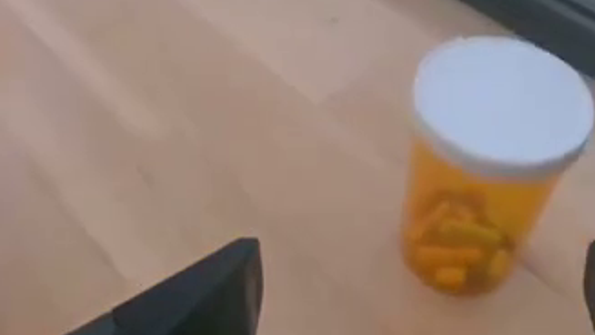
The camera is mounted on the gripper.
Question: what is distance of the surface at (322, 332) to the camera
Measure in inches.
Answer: 6.7 inches

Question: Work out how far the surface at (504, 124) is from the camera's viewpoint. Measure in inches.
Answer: 5.1 inches

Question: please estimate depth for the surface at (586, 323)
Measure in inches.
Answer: 6.5 inches

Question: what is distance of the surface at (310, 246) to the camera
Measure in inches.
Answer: 7.4 inches

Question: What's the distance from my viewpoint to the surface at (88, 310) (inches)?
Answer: 7.0 inches

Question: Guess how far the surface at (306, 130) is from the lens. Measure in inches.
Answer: 8.7 inches

